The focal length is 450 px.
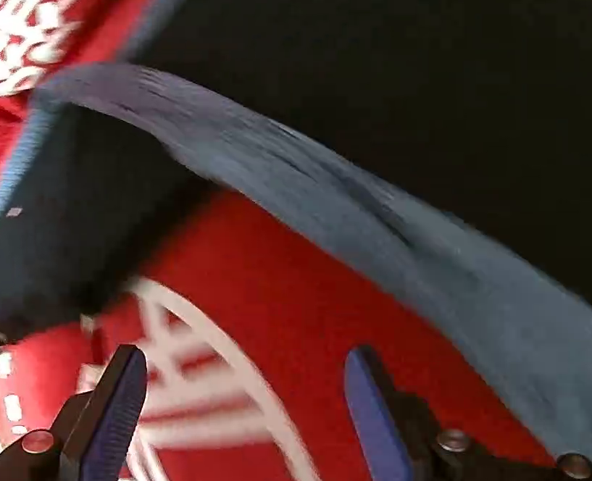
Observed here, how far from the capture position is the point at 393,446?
85 mm

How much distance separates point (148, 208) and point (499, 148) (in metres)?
0.190

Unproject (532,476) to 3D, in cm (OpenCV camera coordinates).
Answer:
(5.1, 4.9, 7.5)

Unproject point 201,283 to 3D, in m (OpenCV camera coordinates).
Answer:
(-0.047, 0.022, 0.220)

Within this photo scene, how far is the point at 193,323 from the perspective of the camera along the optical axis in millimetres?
216

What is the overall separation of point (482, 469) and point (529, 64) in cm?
13.8

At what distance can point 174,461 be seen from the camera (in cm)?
20.5

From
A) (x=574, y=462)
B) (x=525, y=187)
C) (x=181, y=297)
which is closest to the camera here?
(x=574, y=462)

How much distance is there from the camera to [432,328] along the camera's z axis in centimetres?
15.6

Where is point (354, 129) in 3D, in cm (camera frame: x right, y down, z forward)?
(2.5, -4.6, 18.0)

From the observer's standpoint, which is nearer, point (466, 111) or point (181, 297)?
point (466, 111)

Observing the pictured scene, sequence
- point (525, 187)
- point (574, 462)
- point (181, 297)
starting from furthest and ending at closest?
point (181, 297), point (525, 187), point (574, 462)

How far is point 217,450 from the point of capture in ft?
0.630

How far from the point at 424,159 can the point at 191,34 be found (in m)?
0.171

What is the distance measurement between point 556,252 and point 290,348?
4.44 inches

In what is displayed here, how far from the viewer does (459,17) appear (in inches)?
6.22

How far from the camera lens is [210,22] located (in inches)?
9.43

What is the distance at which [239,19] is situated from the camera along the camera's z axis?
22.6 cm

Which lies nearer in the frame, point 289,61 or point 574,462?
point 574,462

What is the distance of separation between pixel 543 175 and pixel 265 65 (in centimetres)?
14.1

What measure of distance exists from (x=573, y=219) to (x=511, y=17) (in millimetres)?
82

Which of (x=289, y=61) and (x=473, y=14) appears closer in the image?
(x=473, y=14)

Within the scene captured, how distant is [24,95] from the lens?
393 mm
